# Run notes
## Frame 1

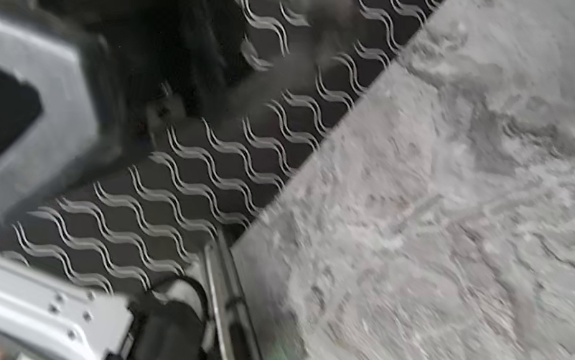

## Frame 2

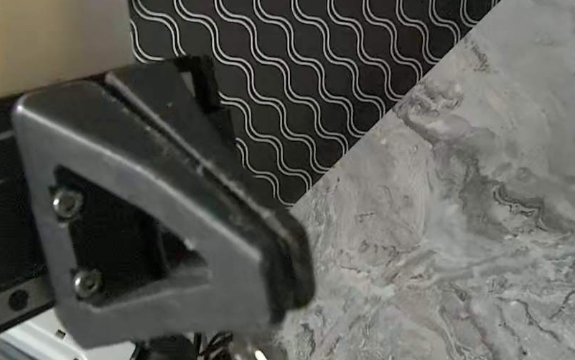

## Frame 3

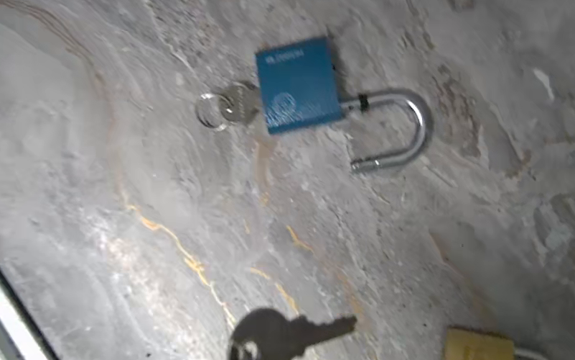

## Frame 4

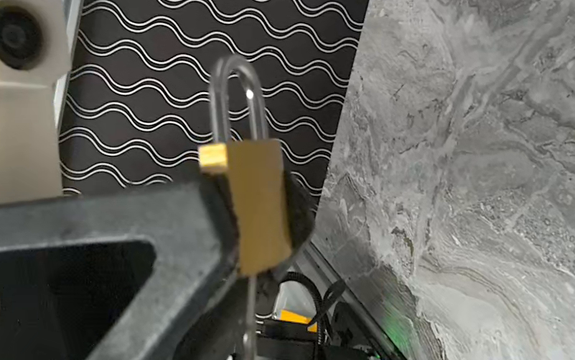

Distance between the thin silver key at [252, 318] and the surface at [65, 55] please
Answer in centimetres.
10.7
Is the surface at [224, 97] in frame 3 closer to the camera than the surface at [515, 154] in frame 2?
yes
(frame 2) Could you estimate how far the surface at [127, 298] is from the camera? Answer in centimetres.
11.5
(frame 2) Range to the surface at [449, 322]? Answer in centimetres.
45.7
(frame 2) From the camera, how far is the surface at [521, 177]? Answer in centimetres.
50.2
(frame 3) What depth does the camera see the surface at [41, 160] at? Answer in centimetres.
24.4
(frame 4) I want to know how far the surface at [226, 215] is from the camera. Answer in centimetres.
8.7
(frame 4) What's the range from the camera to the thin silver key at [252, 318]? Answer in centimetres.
11.0
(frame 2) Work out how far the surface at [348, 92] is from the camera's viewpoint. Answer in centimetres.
77.1
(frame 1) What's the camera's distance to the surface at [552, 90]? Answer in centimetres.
45.2
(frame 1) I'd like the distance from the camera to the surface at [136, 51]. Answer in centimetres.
16.2
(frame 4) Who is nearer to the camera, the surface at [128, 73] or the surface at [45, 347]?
surface at [45, 347]
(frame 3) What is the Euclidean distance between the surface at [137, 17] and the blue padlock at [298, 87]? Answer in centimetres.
10.0
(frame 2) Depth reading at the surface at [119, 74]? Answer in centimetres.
12.7
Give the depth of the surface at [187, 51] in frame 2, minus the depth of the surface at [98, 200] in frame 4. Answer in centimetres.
57.2
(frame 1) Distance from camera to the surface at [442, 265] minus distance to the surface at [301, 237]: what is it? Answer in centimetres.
-17.7
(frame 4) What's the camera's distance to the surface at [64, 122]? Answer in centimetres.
62.8
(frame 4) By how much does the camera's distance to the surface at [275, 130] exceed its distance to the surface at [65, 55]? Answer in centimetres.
57.0
